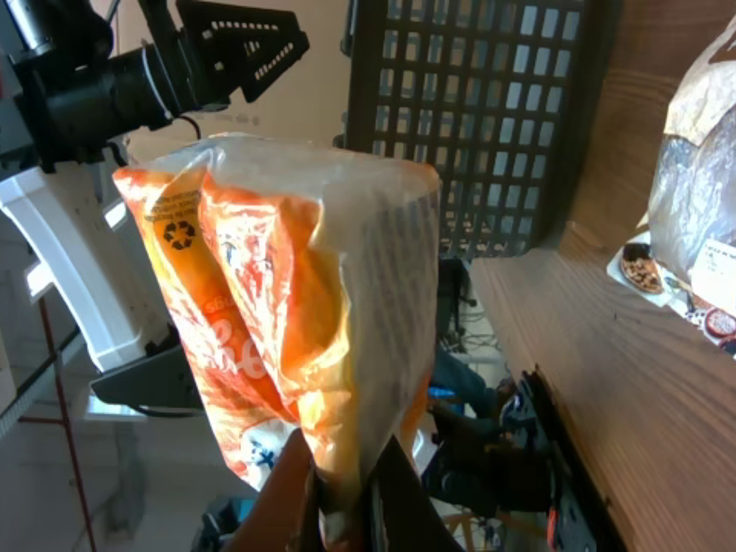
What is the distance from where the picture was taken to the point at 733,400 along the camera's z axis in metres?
0.327

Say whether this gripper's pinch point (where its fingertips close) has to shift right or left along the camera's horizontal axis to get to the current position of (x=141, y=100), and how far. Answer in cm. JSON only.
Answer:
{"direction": "left", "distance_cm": 17.1}

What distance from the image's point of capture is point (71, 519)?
14.327 ft

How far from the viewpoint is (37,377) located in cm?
367.5

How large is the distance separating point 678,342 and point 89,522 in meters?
5.294

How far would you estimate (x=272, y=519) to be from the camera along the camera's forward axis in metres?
0.061

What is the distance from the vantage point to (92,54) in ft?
1.256

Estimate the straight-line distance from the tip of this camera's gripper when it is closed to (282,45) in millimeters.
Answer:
338

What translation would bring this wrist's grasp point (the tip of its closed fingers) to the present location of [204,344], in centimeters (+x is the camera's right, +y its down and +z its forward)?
(-3.1, -2.1, 0.4)

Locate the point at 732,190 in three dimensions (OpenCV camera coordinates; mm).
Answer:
(214, -50, 293)

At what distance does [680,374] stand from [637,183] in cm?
18.1

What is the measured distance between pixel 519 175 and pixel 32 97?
47.2cm

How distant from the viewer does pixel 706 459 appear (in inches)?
13.62

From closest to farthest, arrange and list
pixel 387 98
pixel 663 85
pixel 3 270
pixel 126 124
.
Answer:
pixel 126 124, pixel 663 85, pixel 387 98, pixel 3 270

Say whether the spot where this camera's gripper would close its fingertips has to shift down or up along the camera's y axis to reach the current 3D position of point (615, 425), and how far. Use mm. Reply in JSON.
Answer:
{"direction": "down", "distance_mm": 102}

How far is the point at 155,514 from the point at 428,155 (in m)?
5.115

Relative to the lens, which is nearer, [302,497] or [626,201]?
[302,497]

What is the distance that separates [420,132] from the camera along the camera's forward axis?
0.534 metres

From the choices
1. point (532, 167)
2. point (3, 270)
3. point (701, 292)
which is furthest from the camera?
point (3, 270)

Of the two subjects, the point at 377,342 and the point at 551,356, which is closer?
the point at 377,342

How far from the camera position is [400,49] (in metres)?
0.493

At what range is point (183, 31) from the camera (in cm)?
33.2

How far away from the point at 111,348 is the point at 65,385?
443.5cm

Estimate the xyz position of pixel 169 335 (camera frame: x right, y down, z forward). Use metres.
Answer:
(-0.187, 0.055, 0.465)

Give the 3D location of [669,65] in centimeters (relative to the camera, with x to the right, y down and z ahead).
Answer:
(26.0, -18.2, 42.9)

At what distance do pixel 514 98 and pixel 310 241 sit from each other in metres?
0.521

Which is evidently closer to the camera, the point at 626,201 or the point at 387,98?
the point at 626,201
